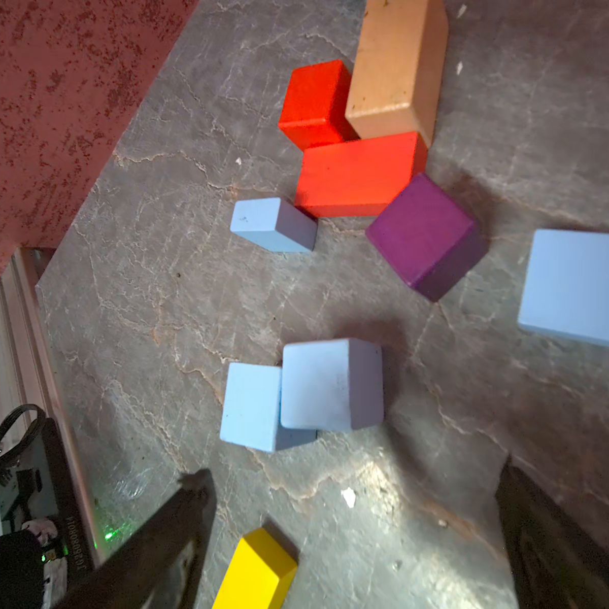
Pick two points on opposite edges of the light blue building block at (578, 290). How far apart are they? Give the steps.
Real size ≈ 3.1 cm
Edges: (571, 338), (588, 232)
Size in the image = √((588 − 571)² + (338 − 232)²) = 107 px
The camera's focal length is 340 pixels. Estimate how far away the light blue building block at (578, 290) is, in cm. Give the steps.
Distance = focal length × real size / size in the image = 340 × 3.1 / 107 = 9.9 cm
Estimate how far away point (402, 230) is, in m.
0.120
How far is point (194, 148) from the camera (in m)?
0.245
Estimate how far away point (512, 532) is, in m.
0.089
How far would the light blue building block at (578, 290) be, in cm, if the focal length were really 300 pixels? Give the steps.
Distance = focal length × real size / size in the image = 300 × 3.1 / 107 = 8.7 cm
